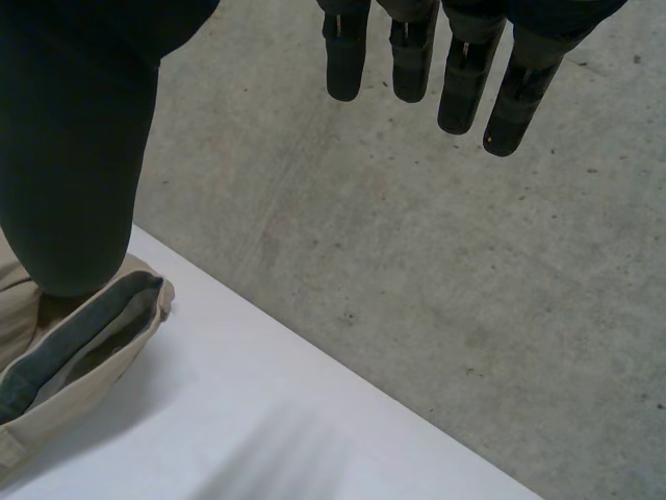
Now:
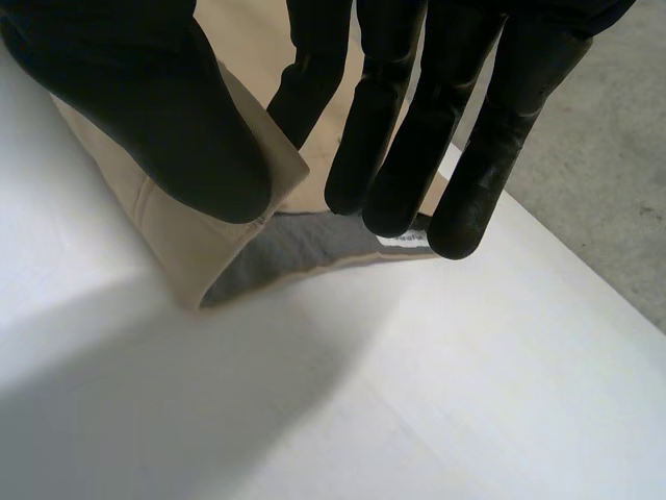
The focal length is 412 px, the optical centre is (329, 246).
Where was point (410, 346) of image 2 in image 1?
out of view
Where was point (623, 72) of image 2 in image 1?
[415, 259]
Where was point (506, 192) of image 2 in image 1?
[352, 372]
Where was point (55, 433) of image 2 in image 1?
out of view
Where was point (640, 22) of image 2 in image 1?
[414, 222]
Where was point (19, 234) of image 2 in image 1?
out of view
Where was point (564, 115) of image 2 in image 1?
[381, 297]
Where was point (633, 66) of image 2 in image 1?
[420, 254]
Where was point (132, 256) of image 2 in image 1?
out of view
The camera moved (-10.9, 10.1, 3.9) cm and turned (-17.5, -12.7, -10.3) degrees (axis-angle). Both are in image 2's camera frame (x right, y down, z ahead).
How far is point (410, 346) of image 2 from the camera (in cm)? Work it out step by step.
In image 1: out of view, so can't triangulate
Estimated depth ≈ 23.6 cm
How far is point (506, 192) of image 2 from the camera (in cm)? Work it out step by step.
In image 1: (352, 372)
Lens distortion: small
Corrected for the turn = (352, 372) rotated by (17.5, 12.7, 10.3) degrees = (431, 255)
Disparity in x = 431 − 506 = -75 px
Pixels from centre = 431 − 329 = 102 px
Depth = (focal length × move right − pixels from centre × move ahead) ÷ disparity = (412 × (-10.9) − 102 × 3.9) ÷ (-75) = (-4490.8 − 397.8) ÷ (-75) = -4888.6 ÷ (-75) = 65.2 cm
